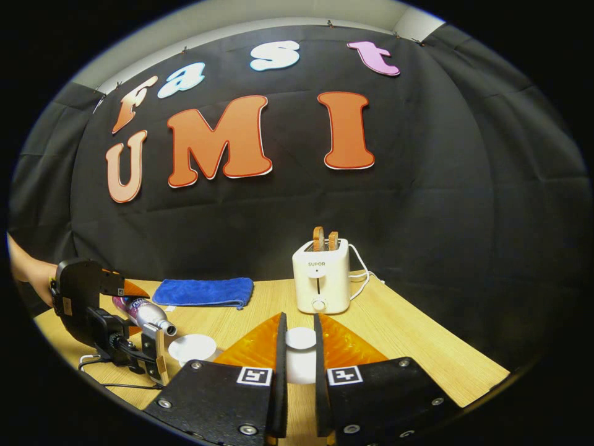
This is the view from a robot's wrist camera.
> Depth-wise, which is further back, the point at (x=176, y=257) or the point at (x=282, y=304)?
the point at (x=176, y=257)
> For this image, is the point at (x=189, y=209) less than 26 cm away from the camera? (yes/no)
no
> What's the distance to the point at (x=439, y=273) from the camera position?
51.0 cm
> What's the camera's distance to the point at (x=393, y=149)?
53.2 cm
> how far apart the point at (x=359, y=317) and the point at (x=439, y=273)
37.1 cm
